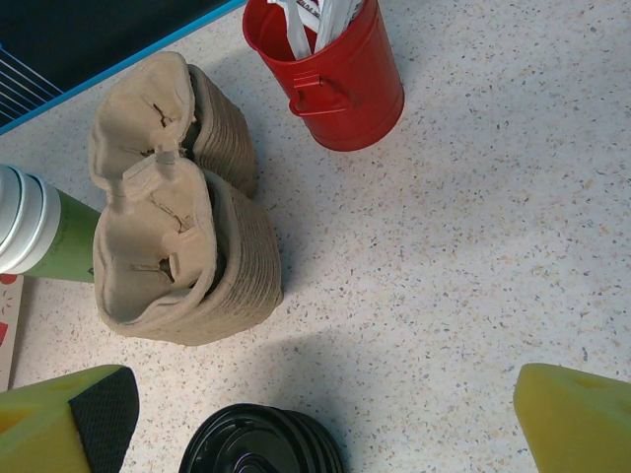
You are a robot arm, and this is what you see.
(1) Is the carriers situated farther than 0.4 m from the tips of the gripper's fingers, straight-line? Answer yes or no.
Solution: No
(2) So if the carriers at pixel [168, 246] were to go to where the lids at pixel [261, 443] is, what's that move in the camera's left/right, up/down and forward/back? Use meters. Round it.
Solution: right by 0.08 / down by 0.12 / back by 0.05
